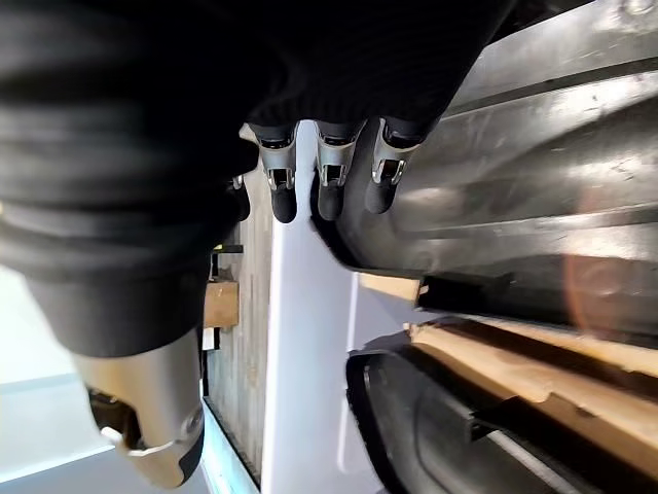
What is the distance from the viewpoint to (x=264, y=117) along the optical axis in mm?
76

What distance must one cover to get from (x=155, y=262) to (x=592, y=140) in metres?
0.16

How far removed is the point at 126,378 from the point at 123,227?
1.26 inches

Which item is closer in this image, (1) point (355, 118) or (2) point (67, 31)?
(2) point (67, 31)

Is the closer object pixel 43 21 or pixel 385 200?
pixel 43 21

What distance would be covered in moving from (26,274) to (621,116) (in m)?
0.18

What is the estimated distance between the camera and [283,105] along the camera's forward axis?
0.231ft

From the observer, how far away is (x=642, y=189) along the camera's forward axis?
115 mm

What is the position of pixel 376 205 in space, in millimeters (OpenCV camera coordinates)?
(30, -28, 155)

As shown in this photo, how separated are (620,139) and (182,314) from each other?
16.1 centimetres

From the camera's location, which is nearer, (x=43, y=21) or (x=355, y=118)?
(x=43, y=21)

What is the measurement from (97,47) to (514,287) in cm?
17.0

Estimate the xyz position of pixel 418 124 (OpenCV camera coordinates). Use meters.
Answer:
(0.029, -0.039, 0.090)

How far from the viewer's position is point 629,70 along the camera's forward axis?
4.54 inches

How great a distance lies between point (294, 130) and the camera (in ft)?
0.42

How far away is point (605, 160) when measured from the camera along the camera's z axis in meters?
0.12

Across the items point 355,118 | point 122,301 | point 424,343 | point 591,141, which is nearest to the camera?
point 122,301

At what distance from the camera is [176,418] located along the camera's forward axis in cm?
7.4

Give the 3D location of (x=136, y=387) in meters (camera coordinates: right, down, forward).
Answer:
(-0.036, 0.025, 0.066)

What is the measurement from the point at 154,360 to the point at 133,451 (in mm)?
27

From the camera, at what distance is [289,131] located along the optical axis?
12.2cm

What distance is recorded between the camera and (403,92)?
0.07 meters

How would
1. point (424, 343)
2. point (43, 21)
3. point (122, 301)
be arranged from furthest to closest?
point (424, 343)
point (122, 301)
point (43, 21)
